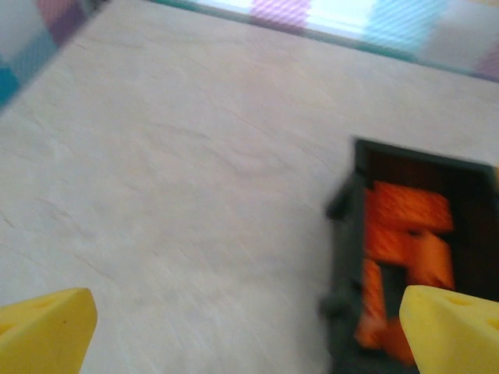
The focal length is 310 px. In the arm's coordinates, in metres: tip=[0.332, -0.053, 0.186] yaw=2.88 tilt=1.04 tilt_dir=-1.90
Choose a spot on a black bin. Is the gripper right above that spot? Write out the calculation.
Black bin: pixel (466, 182)
Where the gripper would land: (220, 353)
Gap right in the picture ≈ 0.201 m
Gap up in the picture ≈ 0.122 m
Picture right, in the arm's axes = (cos(yaw), sin(yaw)) = (cos(2.88), sin(2.88)) = (-0.966, 0.259)
Picture up, in the arm's axes = (-sin(yaw), cos(yaw)) = (-0.259, -0.966)
Move = gap right × picture right + gap up × picture up = 0.201 × (-0.966, 0.259) + 0.122 × (-0.259, -0.966) = (-0.226, -0.066) m
New position = tip + move = (0.332, -0.053) + (-0.226, -0.066) = (0.106, -0.119) m
Length of the move = √((-0.226)² + (-0.066)²) = 0.235 m
Lined up (within 0.02 m)? 0.235 ≥ 0.02, so no
